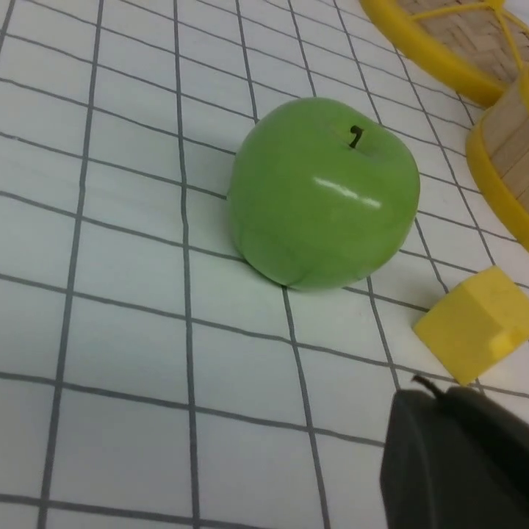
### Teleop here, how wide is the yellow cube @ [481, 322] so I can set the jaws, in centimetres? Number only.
4.7

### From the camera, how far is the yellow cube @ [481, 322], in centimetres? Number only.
28.0

